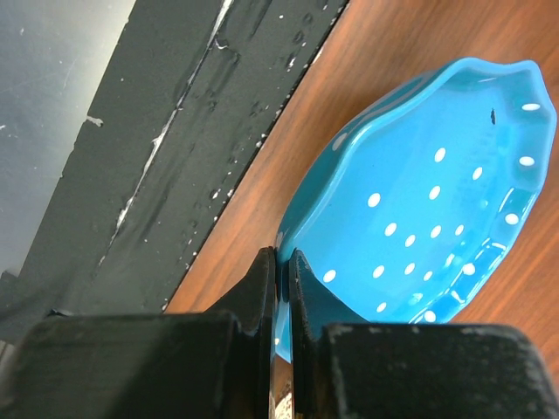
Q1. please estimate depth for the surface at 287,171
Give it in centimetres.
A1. 25.1

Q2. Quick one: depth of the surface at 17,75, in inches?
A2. 8.7

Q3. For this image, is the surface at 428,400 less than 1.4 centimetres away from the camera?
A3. No

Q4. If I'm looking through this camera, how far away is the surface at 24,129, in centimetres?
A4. 23.1

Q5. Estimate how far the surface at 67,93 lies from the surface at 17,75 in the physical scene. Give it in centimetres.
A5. 3.2

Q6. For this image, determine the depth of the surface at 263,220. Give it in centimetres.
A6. 26.3

